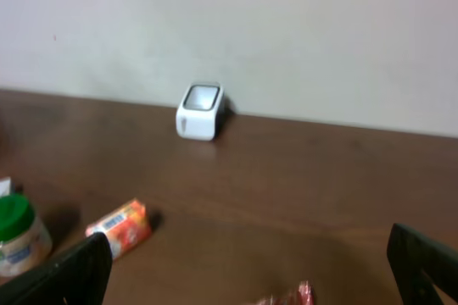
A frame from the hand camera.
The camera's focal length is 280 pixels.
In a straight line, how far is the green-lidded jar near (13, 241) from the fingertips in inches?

14.0 in

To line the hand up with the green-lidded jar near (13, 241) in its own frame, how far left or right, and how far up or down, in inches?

left: 10.6 in, down: 6.2 in

